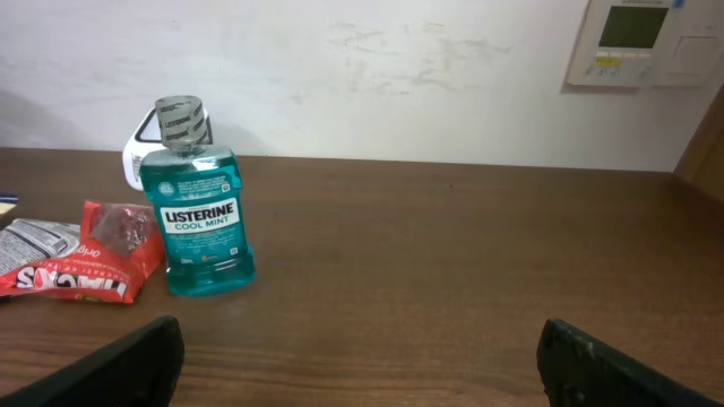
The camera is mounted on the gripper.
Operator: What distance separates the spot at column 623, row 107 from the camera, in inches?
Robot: Approximately 23.2 inches
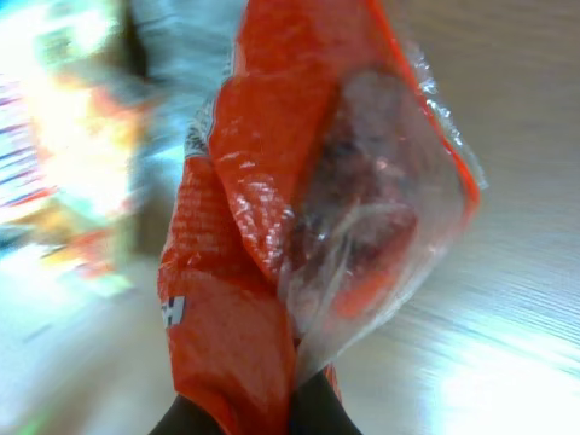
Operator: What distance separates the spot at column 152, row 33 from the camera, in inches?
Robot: Approximately 7.4 inches
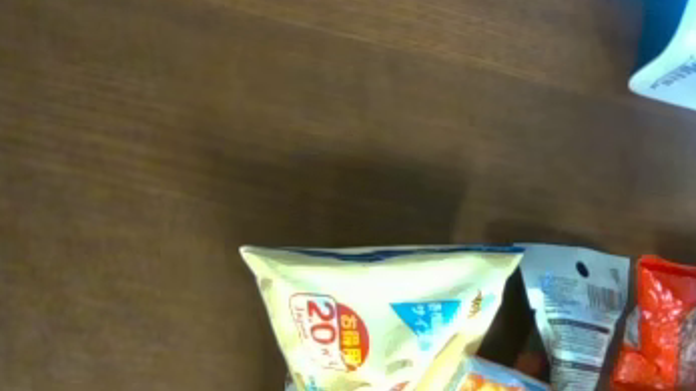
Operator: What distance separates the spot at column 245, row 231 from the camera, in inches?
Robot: Approximately 13.7 inches
